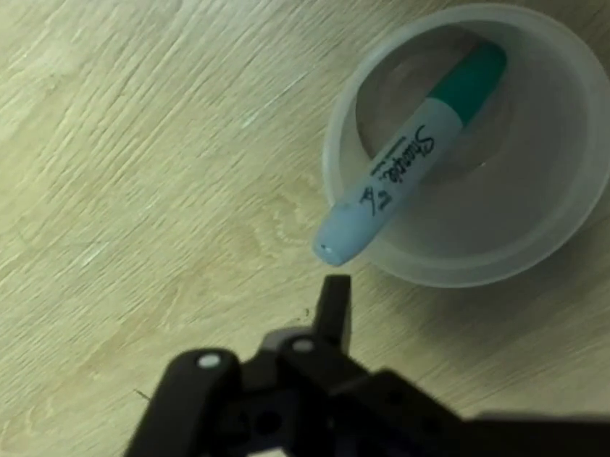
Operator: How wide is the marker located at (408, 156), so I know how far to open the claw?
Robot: 22 mm.
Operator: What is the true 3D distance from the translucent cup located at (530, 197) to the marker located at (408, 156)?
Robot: 88 mm.
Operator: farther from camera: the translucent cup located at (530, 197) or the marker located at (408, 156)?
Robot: The translucent cup.
